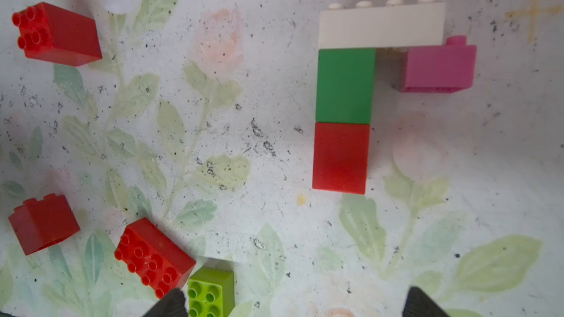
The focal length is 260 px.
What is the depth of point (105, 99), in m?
0.23
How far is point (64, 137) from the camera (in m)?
0.25
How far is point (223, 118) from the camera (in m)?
0.20
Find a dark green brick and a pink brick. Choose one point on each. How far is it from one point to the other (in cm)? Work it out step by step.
Dark green brick: at (345, 81), depth ~ 14.5 cm
Pink brick: at (440, 67), depth ~ 13.1 cm
Difference in the image plane ~ 4.6 cm
Depth difference = 14.5 - 13.1 = 1.4 cm
Total distance = sqrt(difference in the image plane**2 + depth difference**2) = sqrt(4.6**2 + 1.4**2) = 4.8 cm
